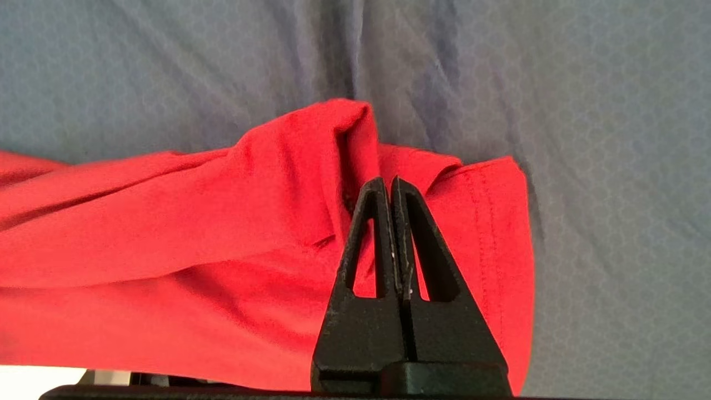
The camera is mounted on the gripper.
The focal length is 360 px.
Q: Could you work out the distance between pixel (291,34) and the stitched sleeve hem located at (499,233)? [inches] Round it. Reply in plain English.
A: roughly 6 inches
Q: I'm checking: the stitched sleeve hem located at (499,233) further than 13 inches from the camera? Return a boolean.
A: false
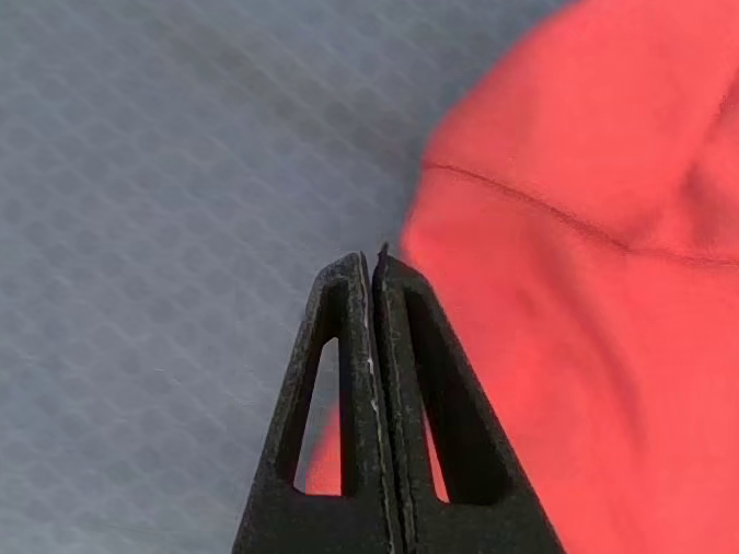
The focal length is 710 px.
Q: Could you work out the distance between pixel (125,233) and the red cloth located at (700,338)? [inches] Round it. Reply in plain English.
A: roughly 5 inches
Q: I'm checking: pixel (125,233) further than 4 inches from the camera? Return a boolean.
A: true
